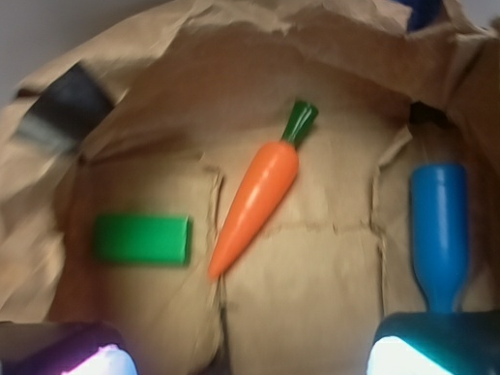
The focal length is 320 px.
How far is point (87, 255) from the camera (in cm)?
21.1
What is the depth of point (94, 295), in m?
0.207
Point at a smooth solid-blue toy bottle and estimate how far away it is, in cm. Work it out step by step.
Location: (438, 232)
Opposite edges: (410, 238), (468, 238)
Size in pixels = 468 - 410 = 58 px
Physical size ~ 3.4 cm
Depth = focal length * physical size / size in pixels = 320 * 3.4 / 58 = 18.8 cm
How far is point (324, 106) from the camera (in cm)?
21.9
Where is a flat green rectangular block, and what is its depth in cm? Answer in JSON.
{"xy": [142, 239], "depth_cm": 20.8}
